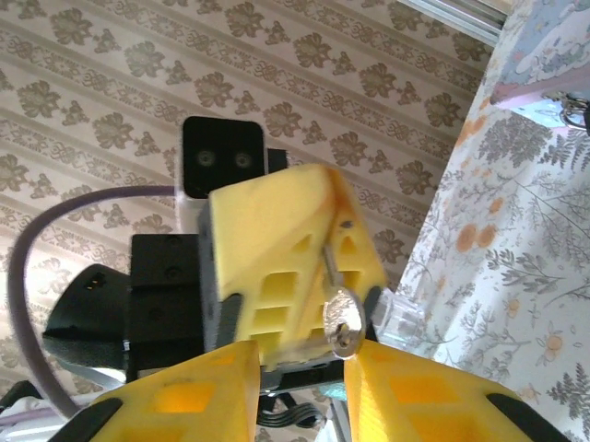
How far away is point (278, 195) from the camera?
0.09m

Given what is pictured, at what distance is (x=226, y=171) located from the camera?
17.4 centimetres

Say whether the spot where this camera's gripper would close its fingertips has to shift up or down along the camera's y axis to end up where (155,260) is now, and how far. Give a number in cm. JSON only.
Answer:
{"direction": "up", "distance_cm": 2.0}

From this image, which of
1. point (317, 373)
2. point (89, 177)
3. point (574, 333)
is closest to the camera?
point (317, 373)

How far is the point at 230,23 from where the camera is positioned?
0.66 m

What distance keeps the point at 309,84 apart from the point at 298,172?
0.62 metres

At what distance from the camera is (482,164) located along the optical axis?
19.16 inches

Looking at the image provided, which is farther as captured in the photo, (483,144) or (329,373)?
(483,144)

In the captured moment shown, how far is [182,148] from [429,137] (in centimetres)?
61.2

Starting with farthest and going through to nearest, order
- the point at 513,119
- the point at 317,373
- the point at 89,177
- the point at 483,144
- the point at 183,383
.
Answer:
the point at 89,177, the point at 483,144, the point at 513,119, the point at 317,373, the point at 183,383

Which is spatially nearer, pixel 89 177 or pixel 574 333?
pixel 574 333

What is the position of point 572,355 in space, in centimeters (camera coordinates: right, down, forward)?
(19.7, 9.7, 25.6)

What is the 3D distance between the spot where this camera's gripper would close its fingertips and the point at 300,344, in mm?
19

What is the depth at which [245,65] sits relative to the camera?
65.8 centimetres

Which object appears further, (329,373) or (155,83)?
(155,83)

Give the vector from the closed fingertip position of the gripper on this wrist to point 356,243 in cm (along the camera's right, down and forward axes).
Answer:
(1.4, -3.0, 0.1)

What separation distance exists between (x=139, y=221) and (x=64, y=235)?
132mm

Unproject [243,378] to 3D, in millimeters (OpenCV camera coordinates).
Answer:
(-11, 32, 74)

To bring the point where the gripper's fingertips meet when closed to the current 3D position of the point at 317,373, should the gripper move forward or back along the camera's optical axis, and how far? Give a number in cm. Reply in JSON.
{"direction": "forward", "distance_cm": 4.4}

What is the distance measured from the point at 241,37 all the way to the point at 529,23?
471 millimetres

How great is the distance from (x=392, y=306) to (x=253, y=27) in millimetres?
545

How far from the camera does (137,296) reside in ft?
0.45

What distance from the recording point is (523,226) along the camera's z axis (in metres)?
0.36

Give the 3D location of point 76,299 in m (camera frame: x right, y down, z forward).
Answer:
(-0.120, 0.043, 0.193)

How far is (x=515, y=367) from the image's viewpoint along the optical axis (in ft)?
0.98

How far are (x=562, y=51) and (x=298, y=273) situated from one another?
323mm

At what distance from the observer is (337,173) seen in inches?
3.60
